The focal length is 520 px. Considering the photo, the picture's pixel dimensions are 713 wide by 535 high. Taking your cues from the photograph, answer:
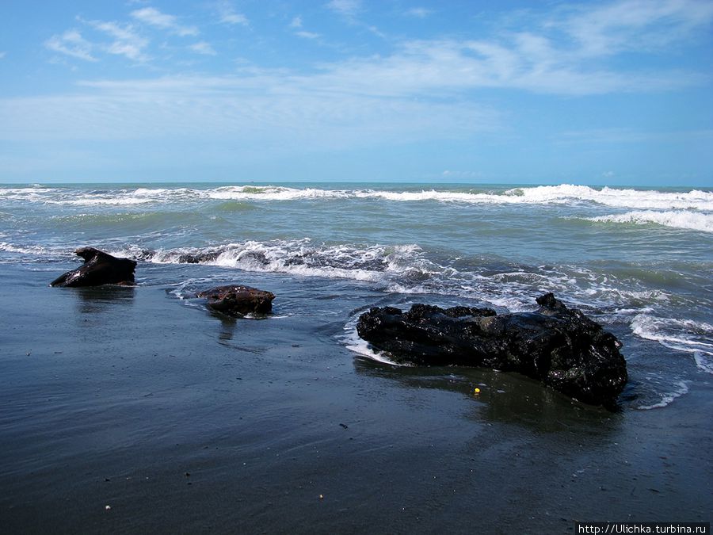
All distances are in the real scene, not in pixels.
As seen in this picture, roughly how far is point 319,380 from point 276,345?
4.01 ft

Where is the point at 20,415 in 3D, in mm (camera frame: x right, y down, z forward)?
(-2268, 1002, 3541)

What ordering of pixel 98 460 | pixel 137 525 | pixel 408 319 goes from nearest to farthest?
pixel 137 525
pixel 98 460
pixel 408 319

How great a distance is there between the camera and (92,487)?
107 inches

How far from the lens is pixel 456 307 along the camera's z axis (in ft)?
20.1

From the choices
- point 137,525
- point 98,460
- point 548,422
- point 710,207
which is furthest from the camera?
point 710,207

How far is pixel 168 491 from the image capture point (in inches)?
108

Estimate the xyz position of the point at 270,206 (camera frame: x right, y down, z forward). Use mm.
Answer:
(-4618, -3277, 28141)

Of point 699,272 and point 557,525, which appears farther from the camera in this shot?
point 699,272

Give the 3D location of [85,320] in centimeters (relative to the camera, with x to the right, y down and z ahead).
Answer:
(-339, 66, 654)

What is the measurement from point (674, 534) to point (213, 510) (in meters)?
2.36

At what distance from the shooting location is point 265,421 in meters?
3.72

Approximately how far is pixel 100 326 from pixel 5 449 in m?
3.38

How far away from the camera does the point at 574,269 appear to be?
432 inches

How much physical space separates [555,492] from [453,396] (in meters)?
1.57

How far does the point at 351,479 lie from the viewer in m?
3.02

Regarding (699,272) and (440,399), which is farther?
(699,272)

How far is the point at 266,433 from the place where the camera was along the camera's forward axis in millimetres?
3527

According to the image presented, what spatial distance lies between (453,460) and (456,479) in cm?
25

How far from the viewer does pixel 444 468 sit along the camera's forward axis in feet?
10.5

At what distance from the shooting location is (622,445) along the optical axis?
3.67 metres

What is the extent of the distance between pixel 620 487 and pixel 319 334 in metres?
4.01
